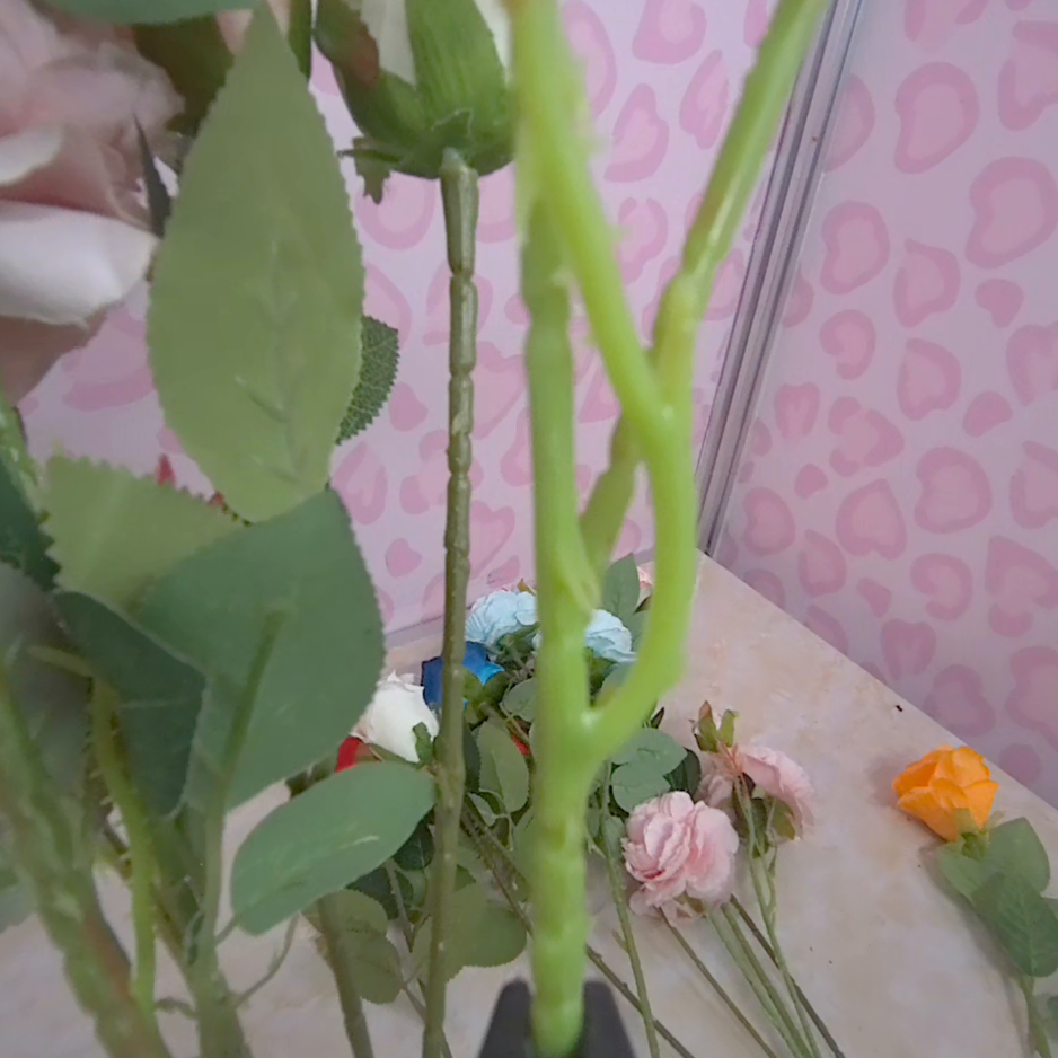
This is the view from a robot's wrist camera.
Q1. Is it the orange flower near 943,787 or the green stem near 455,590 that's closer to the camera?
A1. green stem

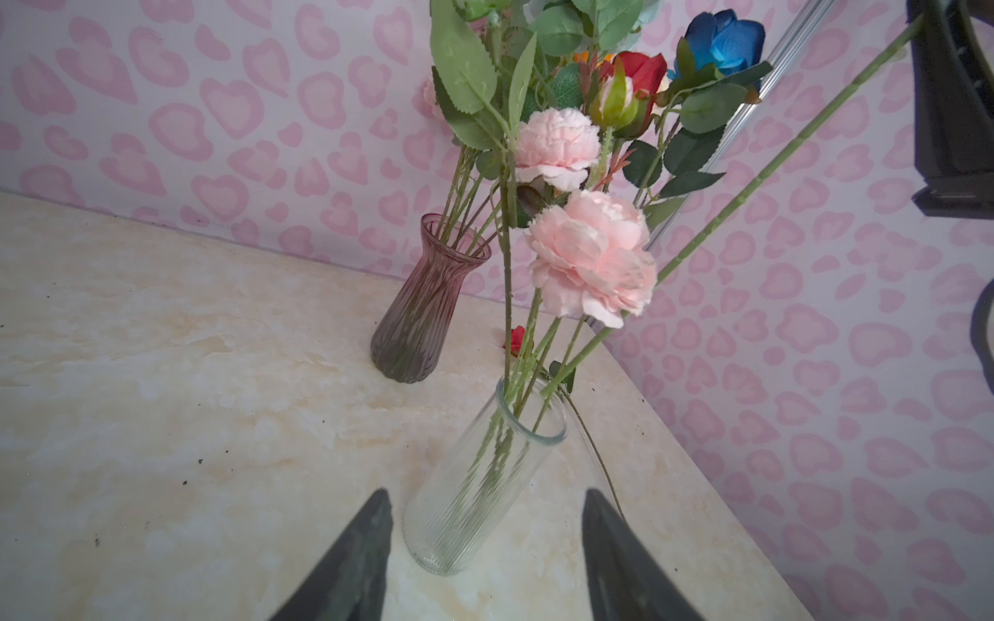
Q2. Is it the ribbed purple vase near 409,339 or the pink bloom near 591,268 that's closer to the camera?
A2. pink bloom

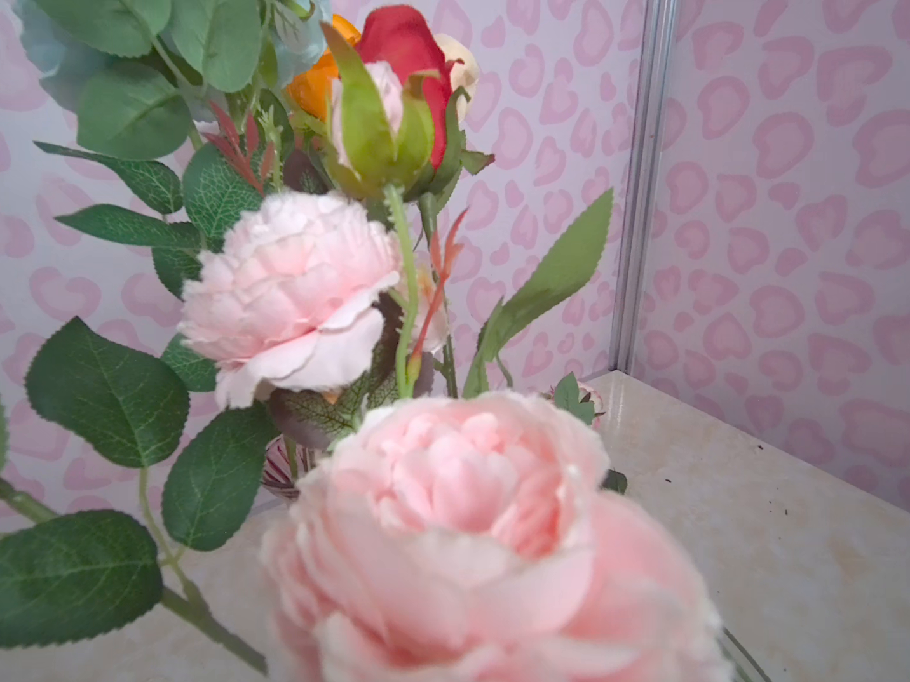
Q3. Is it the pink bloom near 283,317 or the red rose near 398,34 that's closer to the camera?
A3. pink bloom

